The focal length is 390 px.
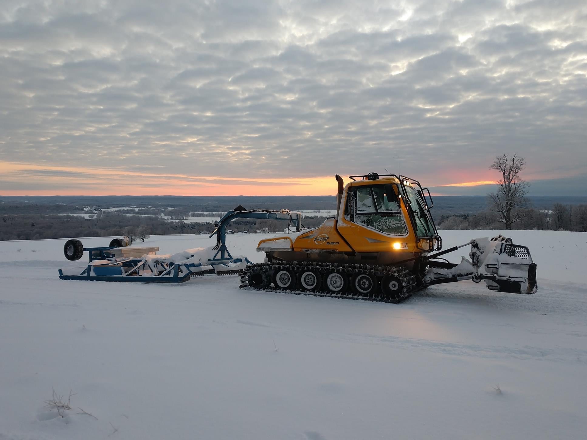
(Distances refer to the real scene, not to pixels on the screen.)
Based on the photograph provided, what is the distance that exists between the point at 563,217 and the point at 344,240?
61569 mm

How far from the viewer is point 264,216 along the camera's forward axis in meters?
12.0

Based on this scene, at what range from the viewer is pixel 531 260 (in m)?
8.04

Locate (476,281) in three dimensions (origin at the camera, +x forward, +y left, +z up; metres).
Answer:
(8.74, -4.03, -1.35)

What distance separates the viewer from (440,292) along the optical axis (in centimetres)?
1020

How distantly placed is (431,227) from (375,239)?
6.54 feet

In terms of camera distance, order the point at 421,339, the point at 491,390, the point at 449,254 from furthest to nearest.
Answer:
the point at 449,254, the point at 421,339, the point at 491,390

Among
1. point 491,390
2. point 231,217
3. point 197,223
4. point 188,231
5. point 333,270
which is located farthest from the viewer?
point 197,223

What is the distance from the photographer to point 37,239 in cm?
3344

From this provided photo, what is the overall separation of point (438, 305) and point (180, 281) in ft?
23.0

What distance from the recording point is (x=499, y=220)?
39484mm

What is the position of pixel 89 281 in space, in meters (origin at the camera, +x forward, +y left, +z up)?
(11.90, 6.15, -1.87)

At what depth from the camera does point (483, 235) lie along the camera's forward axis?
81.7 feet

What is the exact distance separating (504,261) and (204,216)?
6814 centimetres

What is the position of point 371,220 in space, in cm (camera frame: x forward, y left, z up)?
(942, -185, 0)

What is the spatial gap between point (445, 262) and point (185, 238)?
2496 centimetres

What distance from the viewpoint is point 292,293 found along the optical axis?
9.93 m

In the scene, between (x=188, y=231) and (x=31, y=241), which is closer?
(x=31, y=241)

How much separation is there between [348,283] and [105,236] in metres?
32.0

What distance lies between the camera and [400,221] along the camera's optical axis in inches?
359

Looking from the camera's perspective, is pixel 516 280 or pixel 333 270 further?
pixel 333 270

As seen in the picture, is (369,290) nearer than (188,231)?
Yes

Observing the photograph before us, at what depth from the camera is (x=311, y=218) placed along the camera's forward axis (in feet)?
43.4
